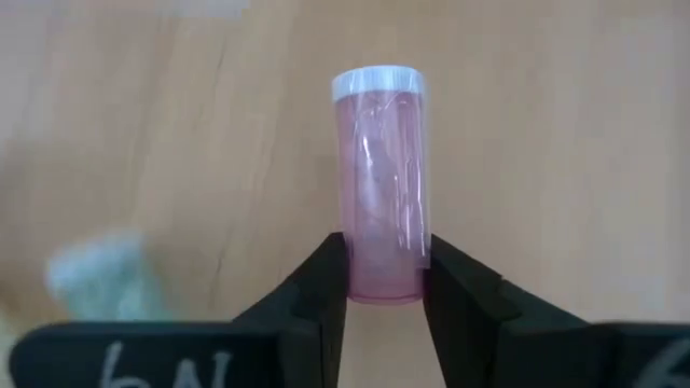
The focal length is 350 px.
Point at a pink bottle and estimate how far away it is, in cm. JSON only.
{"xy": [377, 91], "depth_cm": 9.1}
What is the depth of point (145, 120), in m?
0.137
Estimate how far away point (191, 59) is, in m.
0.143
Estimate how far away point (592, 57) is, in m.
0.175
